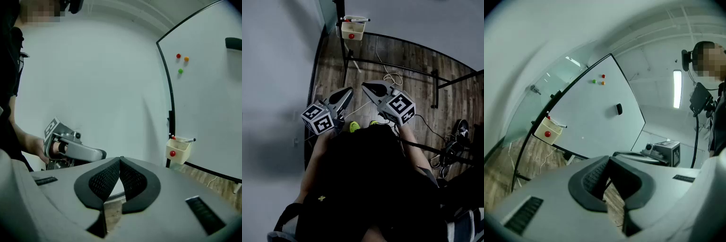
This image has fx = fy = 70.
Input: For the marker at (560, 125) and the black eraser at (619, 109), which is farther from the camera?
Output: black eraser
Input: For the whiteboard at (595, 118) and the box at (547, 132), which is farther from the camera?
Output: whiteboard
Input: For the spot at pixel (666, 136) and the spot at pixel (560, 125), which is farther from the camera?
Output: spot at pixel (666, 136)
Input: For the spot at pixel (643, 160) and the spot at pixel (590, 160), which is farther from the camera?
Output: spot at pixel (643, 160)
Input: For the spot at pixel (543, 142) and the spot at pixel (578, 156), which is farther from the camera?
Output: spot at pixel (543, 142)
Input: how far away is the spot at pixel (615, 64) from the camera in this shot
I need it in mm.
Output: 565
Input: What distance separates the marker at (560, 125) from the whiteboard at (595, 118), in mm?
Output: 269
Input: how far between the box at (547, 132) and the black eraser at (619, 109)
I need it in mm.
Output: 589
